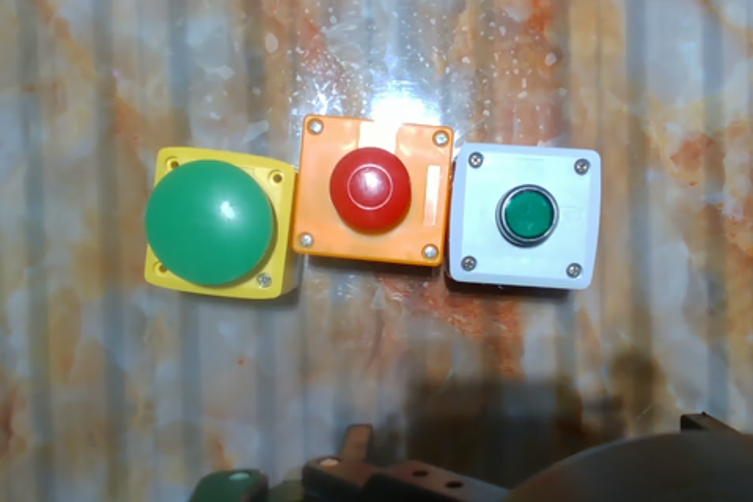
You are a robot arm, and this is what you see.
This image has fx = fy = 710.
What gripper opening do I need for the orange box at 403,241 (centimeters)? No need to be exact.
8 cm
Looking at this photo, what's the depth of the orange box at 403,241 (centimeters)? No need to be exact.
36 cm
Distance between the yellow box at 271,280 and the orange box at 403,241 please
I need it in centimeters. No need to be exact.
7 cm
